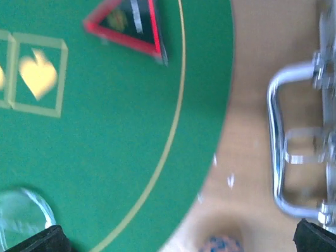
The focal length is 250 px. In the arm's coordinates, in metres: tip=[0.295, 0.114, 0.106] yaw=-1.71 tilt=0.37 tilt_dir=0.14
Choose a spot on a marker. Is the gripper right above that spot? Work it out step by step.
Marker: pixel (137, 15)
Where the gripper would land: (196, 181)
Gap right in the image ≈ -0.040 m
Gap up in the image ≈ 0.123 m
Image right, in the arm's axes = (cos(yaw), sin(yaw)) = (cos(-1.71), sin(-1.71)) = (-0.139, -0.990)
Image up, in the arm's axes = (-sin(yaw), cos(yaw)) = (0.990, -0.139)
Move = gap right × image right + gap up × image up = -0.040 × (-0.139, -0.990) + 0.123 × (0.990, -0.139) = (0.127, 0.023) m
Target = tip + move = (0.295, 0.114) + (0.127, 0.023) = (0.422, 0.137) m
Length of the move = √(0.127² + 0.023²) = 0.129 m
Lined up (within 0.02 m)? 0.129 ≥ 0.02, so no
